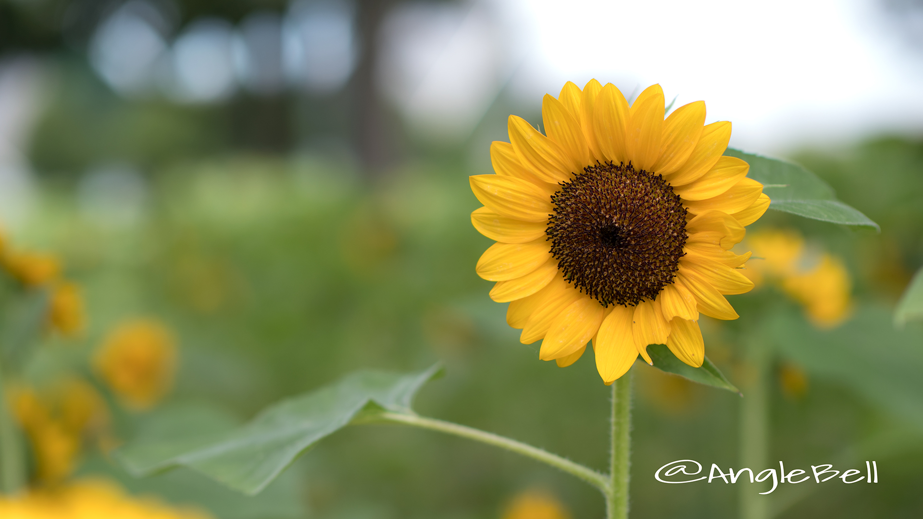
### Along the viewing direction, how far away is the green leaf at (270, 431) in inches?
18.5

### Check which of the blurred yellow flower at (801, 274) and the dark brown disc floret at (617, 233) is farther from the camera.
blurred yellow flower

### Exceeds 1 inch in width: the dark brown disc floret at (617, 233)? Reply YES or NO.
YES

